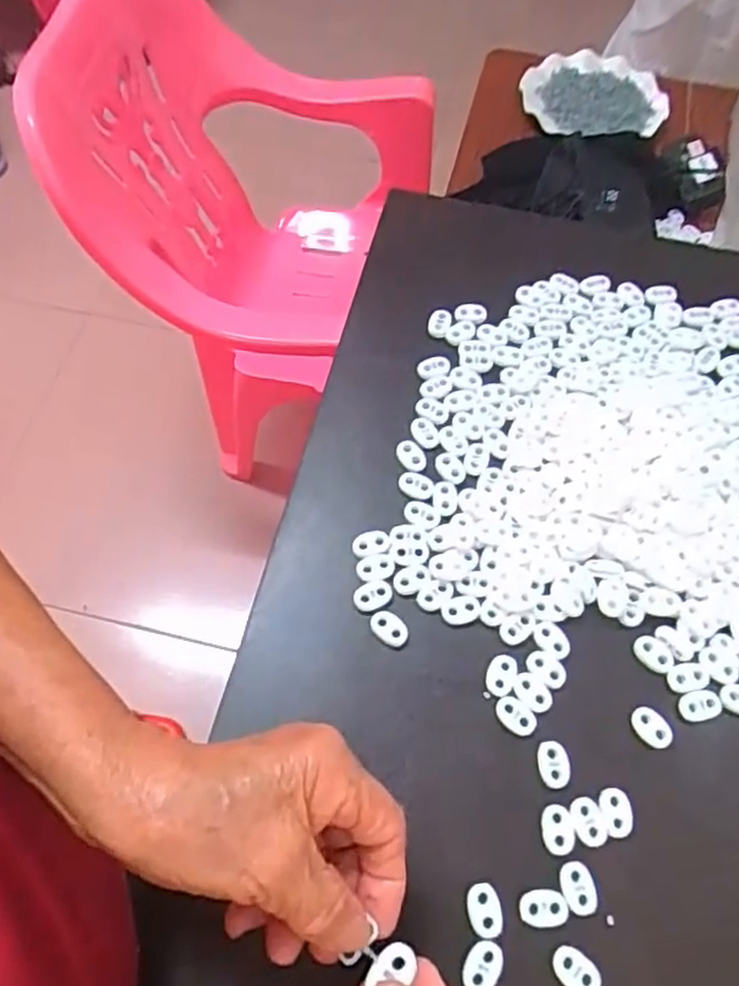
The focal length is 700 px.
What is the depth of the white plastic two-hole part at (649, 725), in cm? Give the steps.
Endpoints: (633, 711), (670, 745)
Actual size ~ 2.7 cm
Apparent size = sqrt((670 - 633)**2 + (745 - 711)**2) = 50 px
Depth = focal length * actual size / apparent size = 700 * 2.7 / 50 = 37.8 cm
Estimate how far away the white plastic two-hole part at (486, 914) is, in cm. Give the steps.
Endpoints: (478, 883), (490, 939)
Actual size ~ 2.7 cm
Apparent size = sqrt((490 - 478)**2 + (939 - 883)**2) = 57 px
Depth = focal length * actual size / apparent size = 700 * 2.7 / 57 = 33.2 cm
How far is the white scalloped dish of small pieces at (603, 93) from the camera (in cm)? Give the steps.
Endpoints: (519, 92), (666, 94)
Actual size ~ 19.6 cm
Apparent size = sqrt((666 - 519)**2 + (94 - 92)**2) = 147 px
Depth = focal length * actual size / apparent size = 700 * 19.6 / 147 = 93.3 cm
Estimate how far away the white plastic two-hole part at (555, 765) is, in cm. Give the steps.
Endpoints: (550, 740), (557, 790)
Actual size ~ 2.6 cm
Apparent size = sqrt((557 - 550)**2 + (790 - 740)**2) = 50 px
Depth = focal length * actual size / apparent size = 700 * 2.6 / 50 = 36.4 cm
